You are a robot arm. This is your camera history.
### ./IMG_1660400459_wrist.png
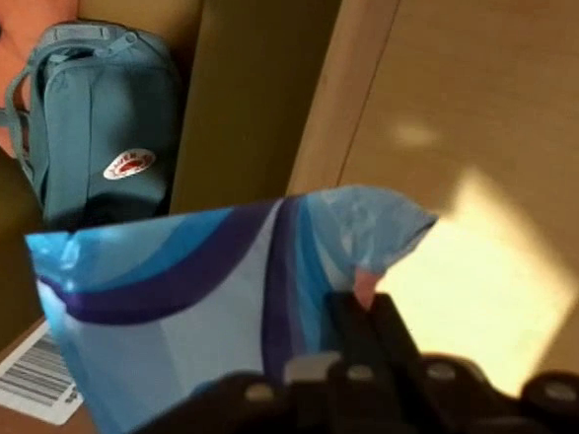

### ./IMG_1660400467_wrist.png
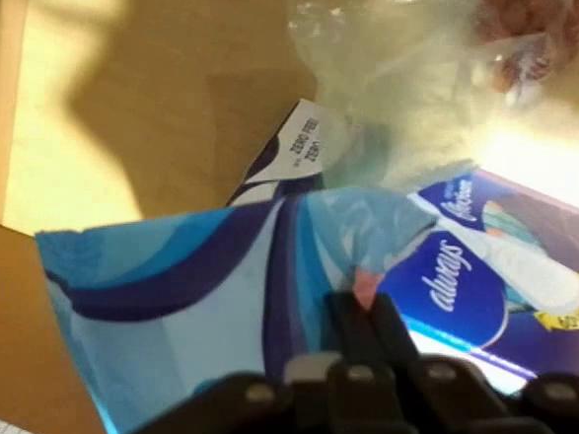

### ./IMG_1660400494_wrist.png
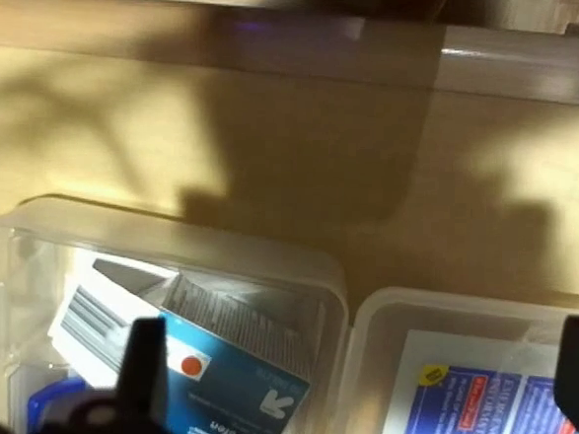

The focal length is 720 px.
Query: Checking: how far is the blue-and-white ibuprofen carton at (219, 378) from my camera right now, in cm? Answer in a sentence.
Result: It's 31.0 cm away.
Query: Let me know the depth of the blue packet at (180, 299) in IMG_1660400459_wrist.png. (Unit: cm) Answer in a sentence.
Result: That's 17.3 cm.
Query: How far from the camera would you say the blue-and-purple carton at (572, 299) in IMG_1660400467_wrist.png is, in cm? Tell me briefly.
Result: Somewhere near 29.4 cm.
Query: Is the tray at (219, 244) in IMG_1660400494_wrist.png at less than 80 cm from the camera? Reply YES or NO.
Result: YES
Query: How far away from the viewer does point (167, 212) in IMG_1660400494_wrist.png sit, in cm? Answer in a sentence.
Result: I'd say 36.3 cm.
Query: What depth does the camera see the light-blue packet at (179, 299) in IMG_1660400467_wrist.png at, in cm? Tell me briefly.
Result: 17.5 cm.
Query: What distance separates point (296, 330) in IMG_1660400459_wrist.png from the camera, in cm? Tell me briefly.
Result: 16.8 cm.
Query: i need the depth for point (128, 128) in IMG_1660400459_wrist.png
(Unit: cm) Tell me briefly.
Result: About 62.5 cm.
